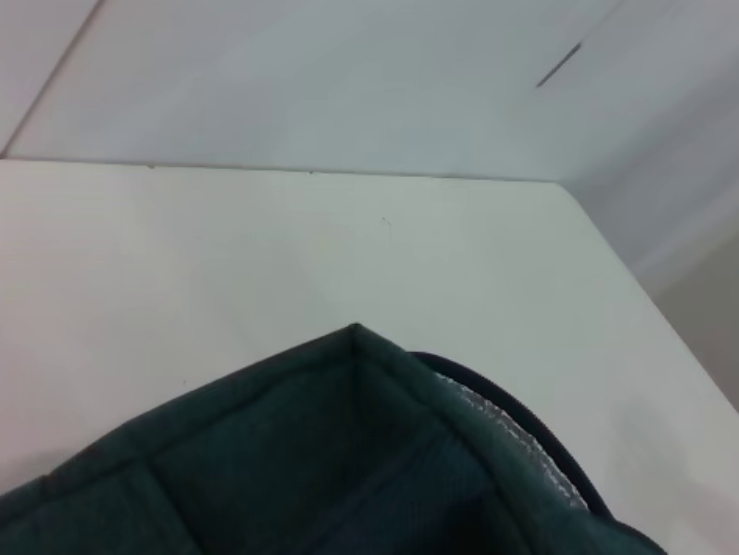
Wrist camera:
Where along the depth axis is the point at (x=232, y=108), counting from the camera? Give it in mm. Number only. 499
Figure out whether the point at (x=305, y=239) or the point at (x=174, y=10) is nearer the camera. point at (x=174, y=10)
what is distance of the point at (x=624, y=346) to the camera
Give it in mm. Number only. 754
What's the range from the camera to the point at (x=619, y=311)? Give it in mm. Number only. 790
